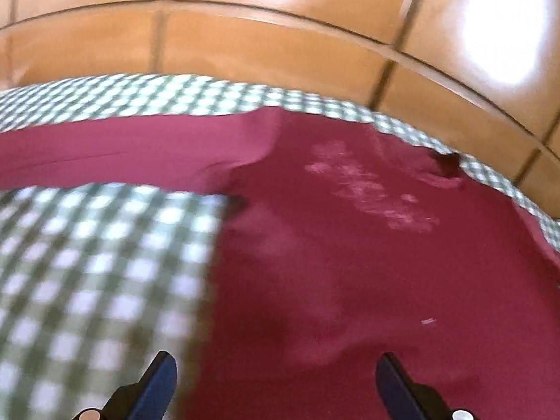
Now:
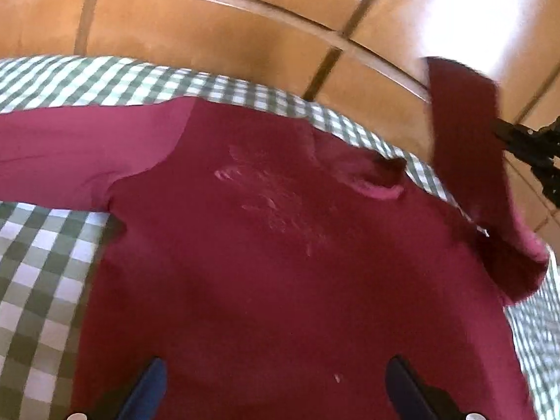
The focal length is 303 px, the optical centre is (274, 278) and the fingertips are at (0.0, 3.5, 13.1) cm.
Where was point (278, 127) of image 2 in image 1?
[350, 132]
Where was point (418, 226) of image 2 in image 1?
[479, 212]
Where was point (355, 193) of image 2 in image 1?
[423, 183]
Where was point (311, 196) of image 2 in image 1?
[388, 185]
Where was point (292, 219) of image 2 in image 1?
[377, 203]
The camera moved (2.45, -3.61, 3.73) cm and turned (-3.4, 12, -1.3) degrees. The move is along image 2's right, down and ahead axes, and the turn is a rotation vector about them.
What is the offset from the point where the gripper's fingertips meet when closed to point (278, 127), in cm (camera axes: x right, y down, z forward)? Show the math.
In image 1: (350, 132)
Lens distortion: too large to triangulate
Depth by eye ≈ 29.2 cm
Right of the camera ≈ 0.4 cm
Down from the camera ≈ -15.9 cm
Offset = (right, down, depth) − fingertips = (0.4, -15.9, 29.2) − (0.0, 3.5, 13.1) = (0.4, -19.4, 16.1) cm
Is that point where the fingertips would close? no
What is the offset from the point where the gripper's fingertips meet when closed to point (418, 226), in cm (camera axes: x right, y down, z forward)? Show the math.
In image 1: (479, 212)
Lens distortion: too large to triangulate
Depth by eye ≈ 29.9 cm
Right of the camera ≈ 15.5 cm
Down from the camera ≈ -5.6 cm
Offset = (right, down, depth) − fingertips = (15.5, -5.6, 29.9) − (0.0, 3.5, 13.1) = (15.5, -9.1, 16.8) cm
Is that point where the fingertips would close? no
